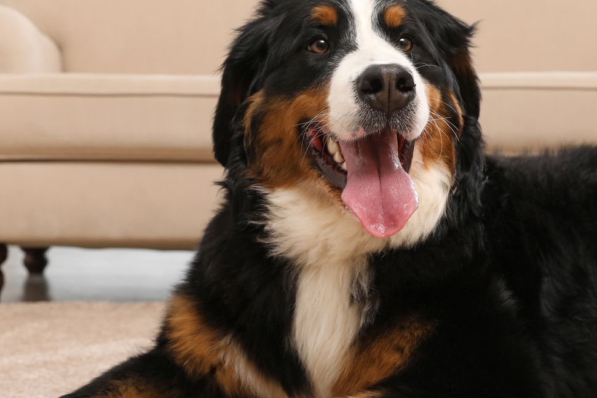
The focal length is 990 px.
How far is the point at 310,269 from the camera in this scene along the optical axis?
173 cm

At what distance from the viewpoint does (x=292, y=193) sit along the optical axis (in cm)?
174

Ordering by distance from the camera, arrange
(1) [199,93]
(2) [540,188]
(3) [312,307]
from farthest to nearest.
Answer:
(1) [199,93], (2) [540,188], (3) [312,307]

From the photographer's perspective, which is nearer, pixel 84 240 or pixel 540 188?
pixel 540 188

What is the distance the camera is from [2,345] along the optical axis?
272cm

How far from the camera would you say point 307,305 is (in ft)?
5.62

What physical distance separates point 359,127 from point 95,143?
76.9 inches

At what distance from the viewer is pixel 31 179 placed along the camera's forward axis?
137 inches

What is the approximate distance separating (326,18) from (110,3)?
3000mm

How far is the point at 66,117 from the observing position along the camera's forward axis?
11.2 feet

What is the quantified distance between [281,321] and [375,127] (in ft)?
1.22

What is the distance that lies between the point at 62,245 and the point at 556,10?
2524 mm

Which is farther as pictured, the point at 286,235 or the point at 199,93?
the point at 199,93

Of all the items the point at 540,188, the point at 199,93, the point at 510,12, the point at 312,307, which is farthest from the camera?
the point at 510,12

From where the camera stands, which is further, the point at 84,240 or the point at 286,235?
the point at 84,240

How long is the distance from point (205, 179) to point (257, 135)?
67.6 inches

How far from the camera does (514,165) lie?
2.09m

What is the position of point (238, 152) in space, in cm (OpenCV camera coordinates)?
(-11, -9, 183)

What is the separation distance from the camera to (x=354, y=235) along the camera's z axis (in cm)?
172

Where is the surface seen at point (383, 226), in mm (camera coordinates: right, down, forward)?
(144, 47, 1673)

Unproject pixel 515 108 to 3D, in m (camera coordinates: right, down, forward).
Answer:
(0.74, -0.31, 3.40)

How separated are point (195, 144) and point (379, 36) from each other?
1687mm

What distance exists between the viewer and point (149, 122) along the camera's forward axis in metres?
3.40
